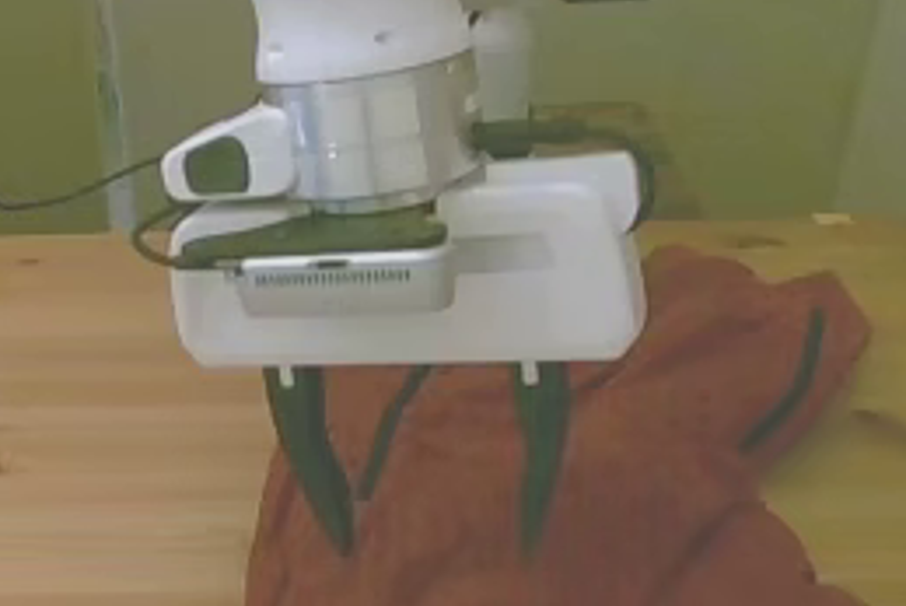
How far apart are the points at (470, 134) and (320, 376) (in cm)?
13.3
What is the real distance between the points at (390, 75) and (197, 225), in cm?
11.4
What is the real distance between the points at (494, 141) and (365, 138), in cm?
5.6
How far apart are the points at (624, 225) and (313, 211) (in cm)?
12.4
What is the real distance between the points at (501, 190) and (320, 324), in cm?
10.0
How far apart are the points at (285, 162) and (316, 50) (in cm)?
4.7
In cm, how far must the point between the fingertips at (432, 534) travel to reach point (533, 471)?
6.6
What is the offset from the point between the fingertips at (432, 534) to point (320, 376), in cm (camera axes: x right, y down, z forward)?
-5.1, -7.2, -1.2
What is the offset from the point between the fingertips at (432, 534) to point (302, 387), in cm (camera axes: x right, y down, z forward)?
-5.9, -6.7, -1.5
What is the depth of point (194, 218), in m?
0.582
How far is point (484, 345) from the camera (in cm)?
56.1
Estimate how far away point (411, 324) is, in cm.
56.9
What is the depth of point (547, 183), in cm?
52.6
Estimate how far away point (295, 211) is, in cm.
56.7
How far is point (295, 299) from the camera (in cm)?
58.6
